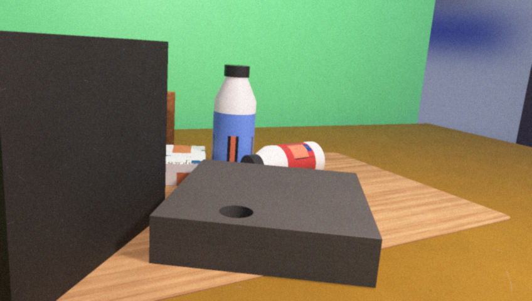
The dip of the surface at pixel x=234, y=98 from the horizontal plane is 66 deg.
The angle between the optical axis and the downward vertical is 77 deg.
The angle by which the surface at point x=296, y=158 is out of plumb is 29 deg.
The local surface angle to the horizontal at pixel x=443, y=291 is 0 deg.
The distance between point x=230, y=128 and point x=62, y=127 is 26.9 centimeters.
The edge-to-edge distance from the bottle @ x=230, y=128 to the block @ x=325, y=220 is 4.8 centimeters.
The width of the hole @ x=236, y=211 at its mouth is 2.6 centimeters.
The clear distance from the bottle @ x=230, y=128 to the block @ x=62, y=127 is 12.3 centimeters.
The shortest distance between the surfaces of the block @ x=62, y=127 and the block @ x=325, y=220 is 1.9 centimeters.
